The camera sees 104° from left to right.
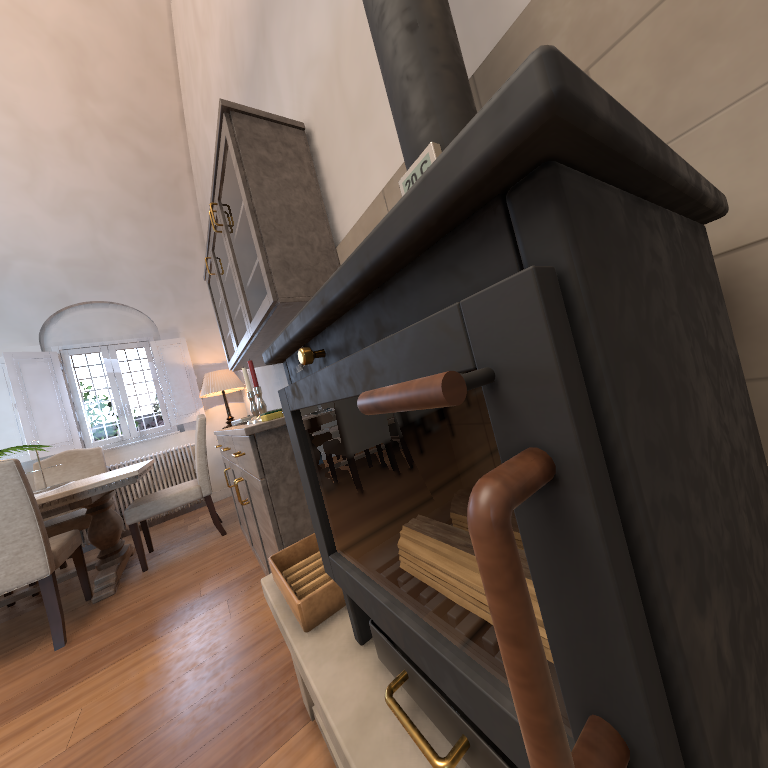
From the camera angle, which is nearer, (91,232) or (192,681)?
(192,681)

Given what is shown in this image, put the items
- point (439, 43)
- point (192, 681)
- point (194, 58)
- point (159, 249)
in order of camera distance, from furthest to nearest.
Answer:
1. point (159, 249)
2. point (194, 58)
3. point (192, 681)
4. point (439, 43)

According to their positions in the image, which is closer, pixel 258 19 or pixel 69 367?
pixel 258 19

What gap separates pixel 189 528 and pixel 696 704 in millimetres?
3728

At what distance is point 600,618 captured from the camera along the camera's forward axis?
0.521ft

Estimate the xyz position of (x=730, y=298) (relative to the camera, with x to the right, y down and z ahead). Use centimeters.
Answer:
(48.7, -12.0, 41.9)

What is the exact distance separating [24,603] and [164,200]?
159.22 inches

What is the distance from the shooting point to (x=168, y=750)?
899mm

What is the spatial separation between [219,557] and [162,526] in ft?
5.701

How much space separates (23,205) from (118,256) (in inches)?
30.11

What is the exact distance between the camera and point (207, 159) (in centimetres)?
286.2

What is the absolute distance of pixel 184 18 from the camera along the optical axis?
2.476 meters

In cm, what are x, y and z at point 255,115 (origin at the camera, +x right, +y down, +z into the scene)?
(-50.5, -105.4, 117.2)

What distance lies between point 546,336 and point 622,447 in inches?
2.85

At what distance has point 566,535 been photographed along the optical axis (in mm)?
164

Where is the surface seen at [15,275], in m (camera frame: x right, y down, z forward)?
(-3.750, -1.104, 3.036)

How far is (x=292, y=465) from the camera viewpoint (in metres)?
1.069

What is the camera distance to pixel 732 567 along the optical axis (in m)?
0.228

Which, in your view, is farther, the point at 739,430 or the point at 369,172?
the point at 369,172

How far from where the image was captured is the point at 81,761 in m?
0.934

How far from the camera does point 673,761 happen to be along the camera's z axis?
15.5 cm

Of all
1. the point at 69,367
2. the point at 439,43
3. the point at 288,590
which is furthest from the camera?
the point at 69,367

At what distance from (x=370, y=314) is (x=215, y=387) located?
3586 mm
